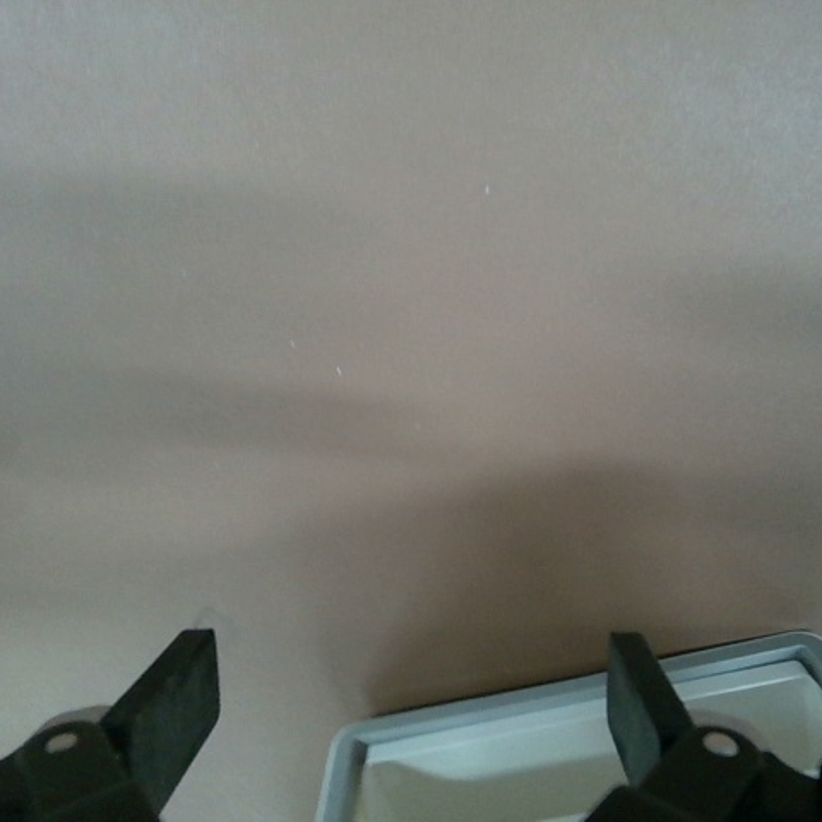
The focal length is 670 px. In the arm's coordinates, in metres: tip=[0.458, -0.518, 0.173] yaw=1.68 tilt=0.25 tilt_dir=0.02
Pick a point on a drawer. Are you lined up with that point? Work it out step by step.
Drawer: pixel (588, 730)
Spot straight below the gripper: (440, 423)
Offset right in the picture ≈ 0.079 m
Offset up in the picture ≈ -0.176 m
Picture right, in the arm's axes = (cos(yaw), sin(yaw)) = (cos(1.68), sin(1.68)) = (-0.109, 0.994)
Picture up, in the arm's axes = (-sin(yaw), cos(yaw)) = (-0.994, -0.109)
Move = offset right × picture right + offset up × picture up = 0.079 × (-0.109, 0.994) + (-0.176) × (-0.994, -0.109) = (0.166, 0.098) m
Goal = tip + move = (0.458, -0.518) + (0.166, 0.098) = (0.624, -0.420) m
Distance to move = √(0.166² + 0.098²) = 0.193 m
Lined up (within 0.02 m)? 0.193 ≥ 0.02, so no
